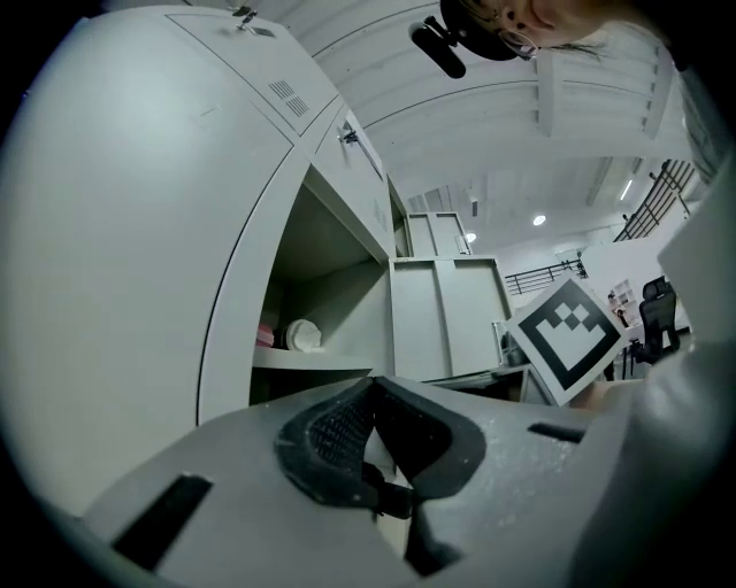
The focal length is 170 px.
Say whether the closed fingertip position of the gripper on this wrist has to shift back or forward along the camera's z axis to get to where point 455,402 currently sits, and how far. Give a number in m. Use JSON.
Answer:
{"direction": "back", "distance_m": 0.042}

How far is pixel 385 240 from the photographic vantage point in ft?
1.253

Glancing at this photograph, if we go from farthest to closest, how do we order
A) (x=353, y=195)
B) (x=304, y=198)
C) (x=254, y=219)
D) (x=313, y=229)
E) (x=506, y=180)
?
(x=506, y=180), (x=313, y=229), (x=353, y=195), (x=304, y=198), (x=254, y=219)

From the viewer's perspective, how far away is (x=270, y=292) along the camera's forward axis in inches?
20.63

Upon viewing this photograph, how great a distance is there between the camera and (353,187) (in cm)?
28.6

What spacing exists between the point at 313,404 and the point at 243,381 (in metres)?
0.051

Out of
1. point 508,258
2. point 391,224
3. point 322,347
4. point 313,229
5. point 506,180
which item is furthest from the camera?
point 508,258

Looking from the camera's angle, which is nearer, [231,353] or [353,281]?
[231,353]

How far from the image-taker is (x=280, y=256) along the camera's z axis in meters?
0.401

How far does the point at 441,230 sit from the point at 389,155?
1.217 metres

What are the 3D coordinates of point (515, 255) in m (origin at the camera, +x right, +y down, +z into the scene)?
(4.660, -1.212, 4.510)

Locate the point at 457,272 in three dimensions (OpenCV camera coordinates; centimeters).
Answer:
(19.5, -4.6, 36.1)

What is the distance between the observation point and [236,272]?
0.093 metres

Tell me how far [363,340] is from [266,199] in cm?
31.1

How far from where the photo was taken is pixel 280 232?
131 millimetres

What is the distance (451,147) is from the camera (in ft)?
4.115

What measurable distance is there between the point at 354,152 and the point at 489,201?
4.961 m

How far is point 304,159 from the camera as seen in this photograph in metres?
0.171

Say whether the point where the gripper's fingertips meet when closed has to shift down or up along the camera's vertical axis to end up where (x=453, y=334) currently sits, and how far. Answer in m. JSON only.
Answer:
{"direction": "down", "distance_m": 0.026}

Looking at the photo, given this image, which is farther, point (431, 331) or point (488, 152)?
point (488, 152)

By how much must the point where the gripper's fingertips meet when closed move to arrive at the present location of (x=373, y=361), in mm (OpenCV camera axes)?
(-1, 84, 226)

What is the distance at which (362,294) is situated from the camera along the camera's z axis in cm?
40.7

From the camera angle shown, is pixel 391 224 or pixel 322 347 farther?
pixel 391 224

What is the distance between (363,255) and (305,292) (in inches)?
8.98

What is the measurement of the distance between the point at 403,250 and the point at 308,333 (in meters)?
0.560

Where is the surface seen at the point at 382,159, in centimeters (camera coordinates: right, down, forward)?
(12.3, -129.9, 142.4)

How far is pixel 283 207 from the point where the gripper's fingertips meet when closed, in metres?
0.158
